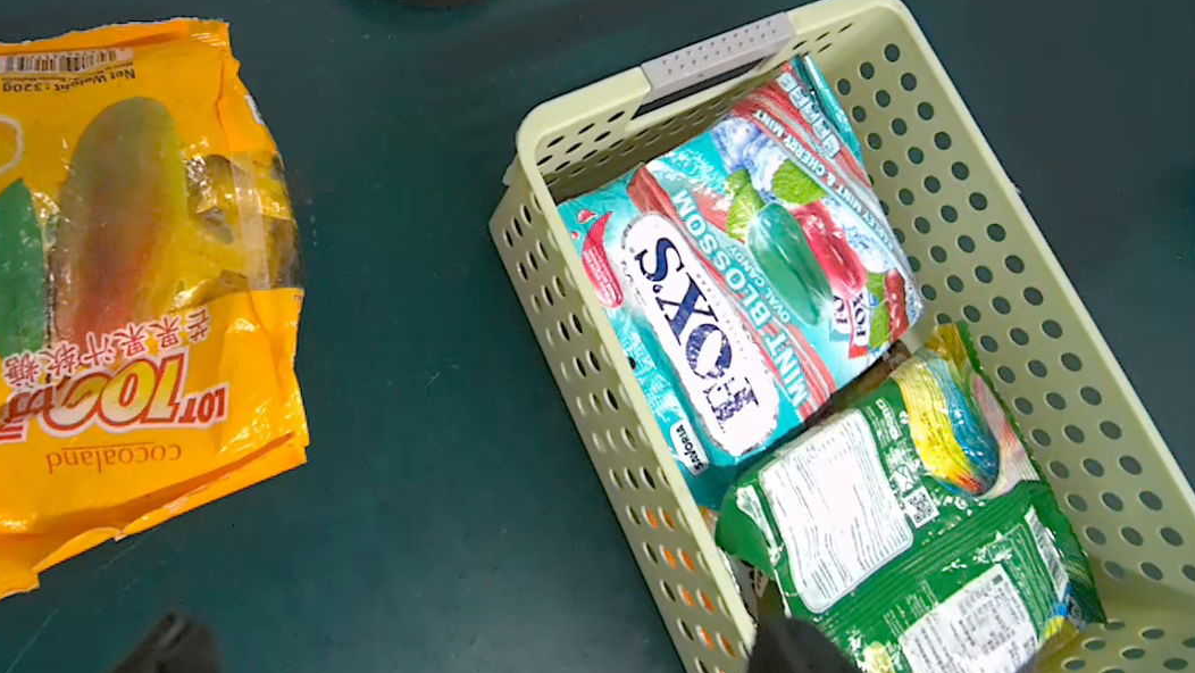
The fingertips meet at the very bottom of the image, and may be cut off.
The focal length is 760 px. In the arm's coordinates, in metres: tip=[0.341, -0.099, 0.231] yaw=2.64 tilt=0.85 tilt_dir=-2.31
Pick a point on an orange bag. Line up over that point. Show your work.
Orange bag: pixel (65, 301)
Going straight down, the gripper lands at: (339, 573)
Gap right in the image ≈ -0.100 m
Gap up in the image ≈ 0.083 m
Image right, in the arm's axes = (cos(yaw), sin(yaw)) = (cos(2.64), sin(2.64)) = (-0.877, 0.481)
Image up, in the arm's axes = (-sin(yaw), cos(yaw)) = (-0.481, -0.877)
Move = gap right · image right + gap up · image up = -0.100 · (-0.877, 0.481) + 0.083 · (-0.481, -0.877) = (0.048, -0.121) m
New position = tip + move = (0.341, -0.099) + (0.048, -0.121) = (0.389, -0.220) m
Length of the move = √(0.048² + (-0.121)²) = 0.130 m
Already lined up (within 0.02 m)? 0.130 ≥ 0.02, so no
